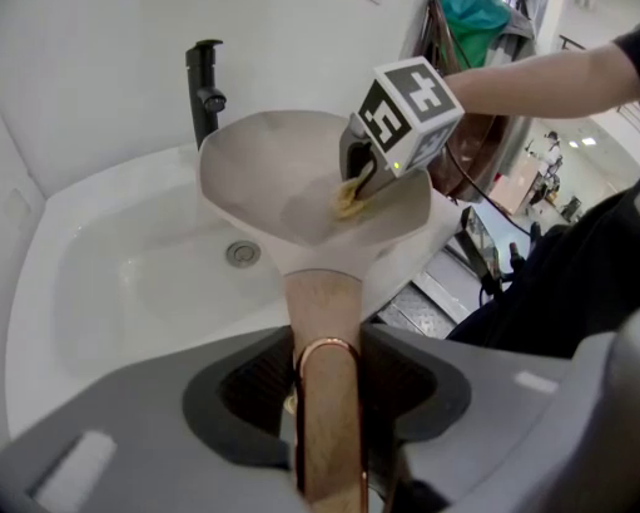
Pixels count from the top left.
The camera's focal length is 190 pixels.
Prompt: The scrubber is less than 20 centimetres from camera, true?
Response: No.

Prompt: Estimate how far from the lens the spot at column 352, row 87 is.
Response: 39.4 centimetres.

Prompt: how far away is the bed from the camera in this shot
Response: Not visible.

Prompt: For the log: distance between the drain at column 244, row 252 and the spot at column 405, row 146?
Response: 29.2 centimetres.

